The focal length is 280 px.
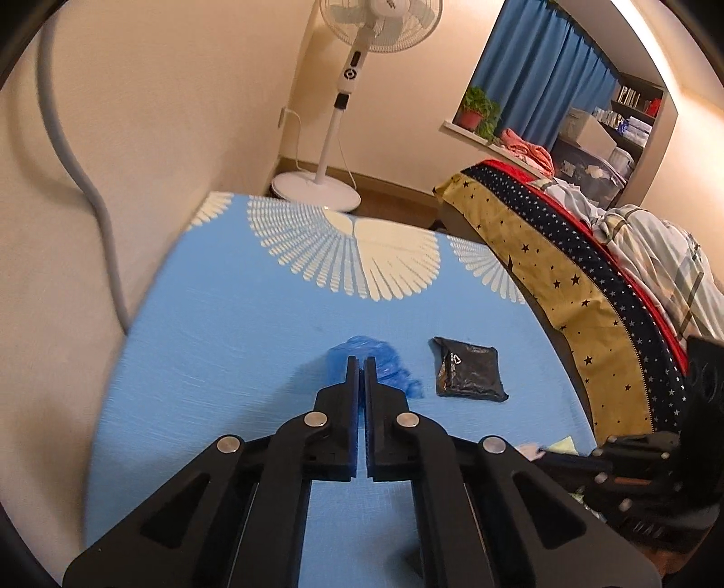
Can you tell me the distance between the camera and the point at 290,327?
0.733ft

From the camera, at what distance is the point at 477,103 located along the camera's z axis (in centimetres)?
125.0

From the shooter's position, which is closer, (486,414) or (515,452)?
(515,452)

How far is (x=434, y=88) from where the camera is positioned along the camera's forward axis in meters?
1.042

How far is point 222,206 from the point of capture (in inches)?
12.01

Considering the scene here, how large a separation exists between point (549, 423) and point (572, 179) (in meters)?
2.417

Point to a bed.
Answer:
[634, 281]

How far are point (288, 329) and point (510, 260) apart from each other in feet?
2.239

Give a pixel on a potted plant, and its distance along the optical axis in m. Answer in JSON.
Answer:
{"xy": [475, 108], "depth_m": 1.272}

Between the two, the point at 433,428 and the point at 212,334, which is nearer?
the point at 433,428

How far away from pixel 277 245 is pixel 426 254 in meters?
0.199

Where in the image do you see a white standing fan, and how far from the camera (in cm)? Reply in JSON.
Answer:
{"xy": [347, 82], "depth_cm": 83.0}

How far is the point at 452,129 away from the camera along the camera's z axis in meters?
1.211

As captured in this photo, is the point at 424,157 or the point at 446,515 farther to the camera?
the point at 424,157

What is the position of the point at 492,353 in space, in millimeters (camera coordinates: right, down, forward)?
(142, 63, 276)

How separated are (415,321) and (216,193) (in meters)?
0.301

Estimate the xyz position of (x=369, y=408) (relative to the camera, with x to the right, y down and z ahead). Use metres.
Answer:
(0.002, 0.038, 0.089)

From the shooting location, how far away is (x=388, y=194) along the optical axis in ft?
4.730

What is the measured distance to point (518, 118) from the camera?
5.386 ft

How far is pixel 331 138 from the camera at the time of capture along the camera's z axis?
1.001 meters

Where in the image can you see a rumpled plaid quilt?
(669,253)
